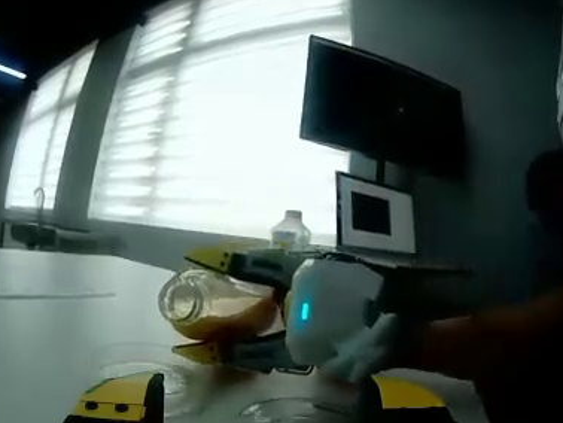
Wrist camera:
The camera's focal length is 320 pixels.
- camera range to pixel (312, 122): 89 cm
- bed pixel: not found
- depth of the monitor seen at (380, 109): 97 cm
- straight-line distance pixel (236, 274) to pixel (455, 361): 22 cm
